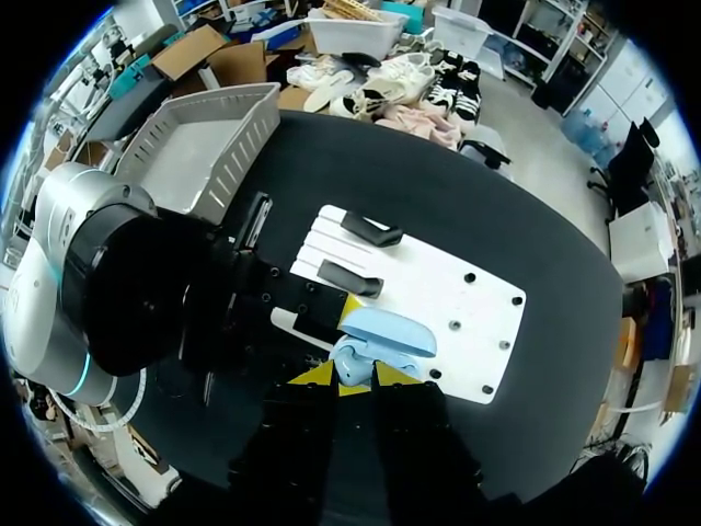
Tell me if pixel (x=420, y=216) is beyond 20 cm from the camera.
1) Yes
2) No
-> 1) Yes
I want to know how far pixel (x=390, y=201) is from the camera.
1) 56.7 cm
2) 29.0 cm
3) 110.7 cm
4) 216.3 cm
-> 2) 29.0 cm
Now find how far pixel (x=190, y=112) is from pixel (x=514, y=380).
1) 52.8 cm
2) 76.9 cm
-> 2) 76.9 cm
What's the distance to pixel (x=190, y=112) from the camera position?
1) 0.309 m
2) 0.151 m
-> 1) 0.309 m
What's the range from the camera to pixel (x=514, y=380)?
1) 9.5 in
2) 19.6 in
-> 1) 9.5 in
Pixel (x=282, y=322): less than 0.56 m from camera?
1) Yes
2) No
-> 1) Yes
